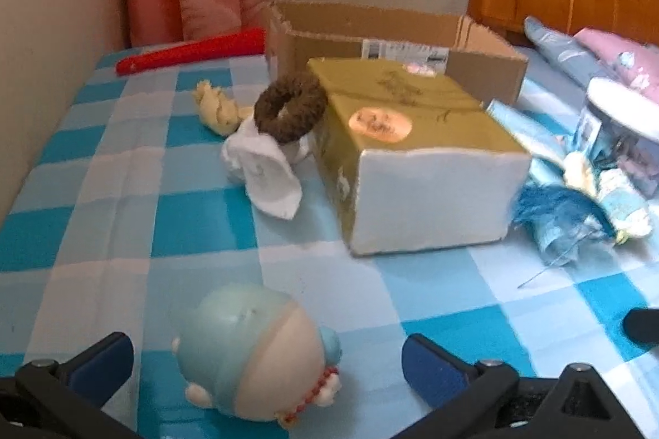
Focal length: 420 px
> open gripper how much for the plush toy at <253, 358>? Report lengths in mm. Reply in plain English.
Looks like 54 millimeters.
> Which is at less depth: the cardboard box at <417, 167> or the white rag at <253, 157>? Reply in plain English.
It's the cardboard box.
